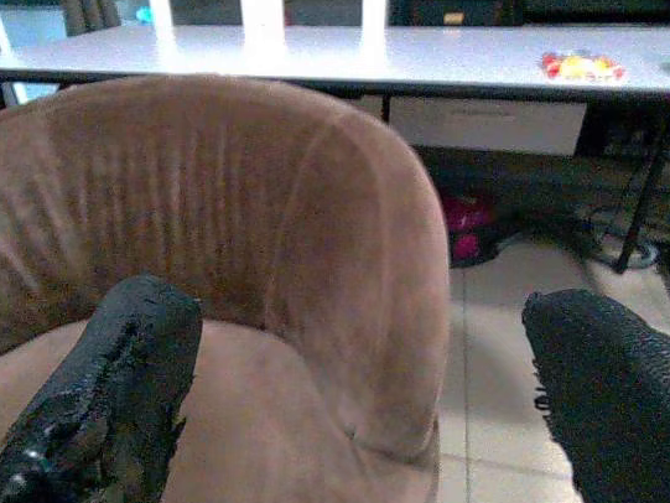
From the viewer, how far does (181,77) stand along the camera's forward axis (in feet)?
2.740

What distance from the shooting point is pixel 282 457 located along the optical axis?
60.1cm

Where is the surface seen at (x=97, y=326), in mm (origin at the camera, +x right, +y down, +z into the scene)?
(-34, 11, 72)

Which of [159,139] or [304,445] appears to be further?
[159,139]

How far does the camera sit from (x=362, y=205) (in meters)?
0.628

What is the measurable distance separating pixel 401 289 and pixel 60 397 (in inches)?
19.78

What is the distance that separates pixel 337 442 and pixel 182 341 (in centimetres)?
59.6

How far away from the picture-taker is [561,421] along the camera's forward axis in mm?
92

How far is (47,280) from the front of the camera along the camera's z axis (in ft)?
2.623

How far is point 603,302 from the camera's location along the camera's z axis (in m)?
0.093

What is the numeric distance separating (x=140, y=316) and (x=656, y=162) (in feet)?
5.267

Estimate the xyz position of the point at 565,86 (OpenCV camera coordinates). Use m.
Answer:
(0.355, -0.255, 0.784)

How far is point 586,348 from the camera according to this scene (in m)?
0.083

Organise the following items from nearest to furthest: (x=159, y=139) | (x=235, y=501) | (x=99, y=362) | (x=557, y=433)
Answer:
(x=99, y=362) < (x=557, y=433) < (x=235, y=501) < (x=159, y=139)

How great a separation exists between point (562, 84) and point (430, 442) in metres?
0.572

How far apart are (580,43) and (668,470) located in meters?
1.198

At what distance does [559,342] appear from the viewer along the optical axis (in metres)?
0.091

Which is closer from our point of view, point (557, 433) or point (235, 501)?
point (557, 433)

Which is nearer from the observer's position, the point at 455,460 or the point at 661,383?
the point at 661,383

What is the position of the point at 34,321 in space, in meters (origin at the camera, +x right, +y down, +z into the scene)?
(-0.494, 0.115, 0.808)

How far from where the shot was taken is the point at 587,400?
83 millimetres

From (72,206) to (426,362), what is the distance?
0.608 m

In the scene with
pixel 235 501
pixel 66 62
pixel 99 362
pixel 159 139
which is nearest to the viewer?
pixel 99 362
